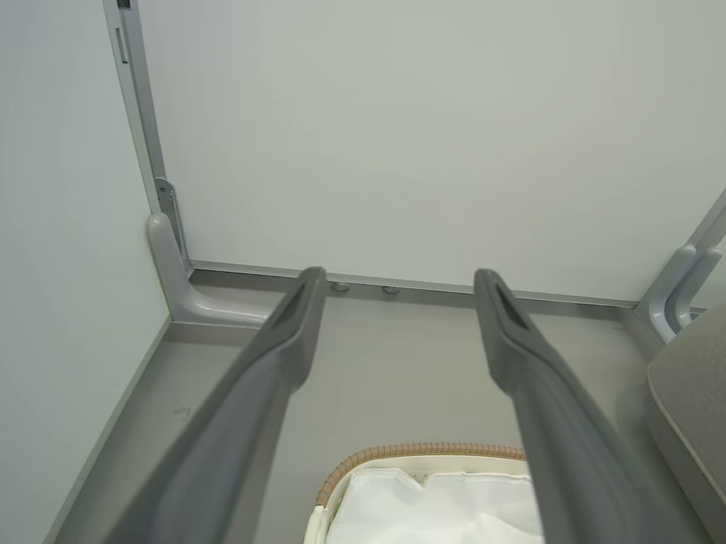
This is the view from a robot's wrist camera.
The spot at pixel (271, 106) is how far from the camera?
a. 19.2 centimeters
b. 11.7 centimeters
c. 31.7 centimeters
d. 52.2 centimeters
d. 52.2 centimeters
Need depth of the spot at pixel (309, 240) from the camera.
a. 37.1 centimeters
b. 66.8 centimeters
b. 66.8 centimeters
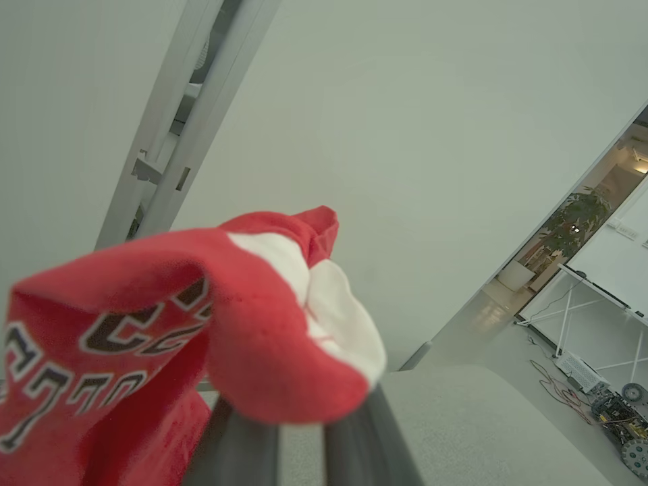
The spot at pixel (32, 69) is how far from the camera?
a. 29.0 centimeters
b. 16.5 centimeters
a. 29.0 centimeters
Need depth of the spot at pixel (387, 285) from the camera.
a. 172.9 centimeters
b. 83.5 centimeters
b. 83.5 centimeters
